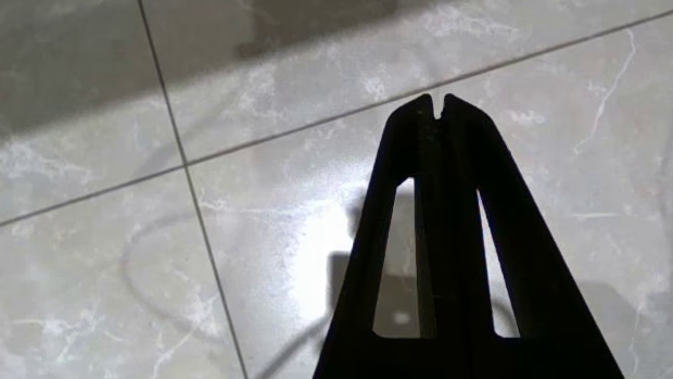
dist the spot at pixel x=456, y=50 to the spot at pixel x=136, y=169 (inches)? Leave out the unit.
12.9
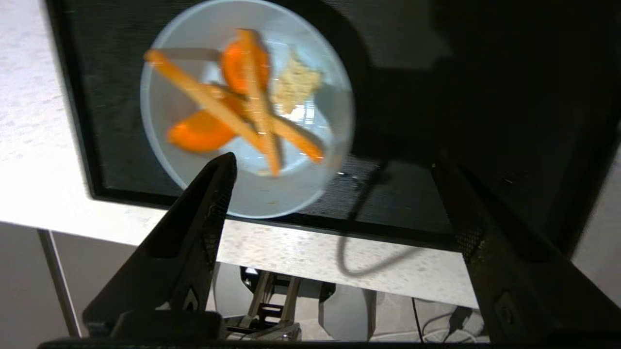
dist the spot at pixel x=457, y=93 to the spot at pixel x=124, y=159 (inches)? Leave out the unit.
9.7
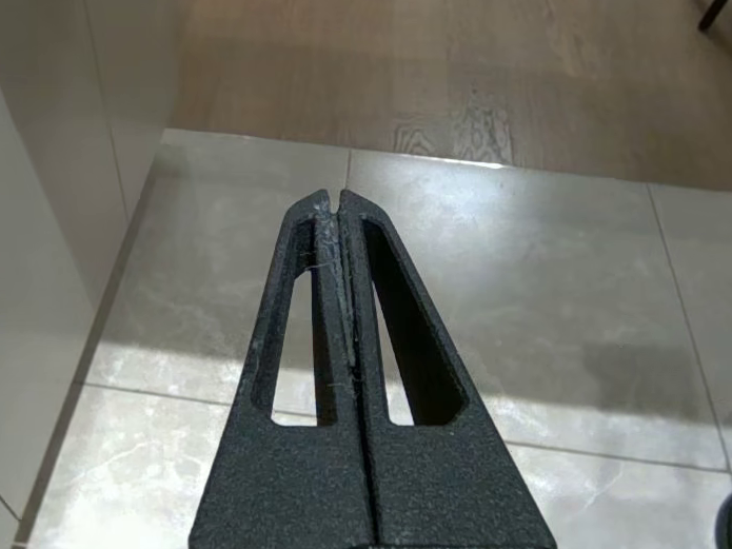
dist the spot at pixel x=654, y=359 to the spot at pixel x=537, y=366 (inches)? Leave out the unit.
8.0
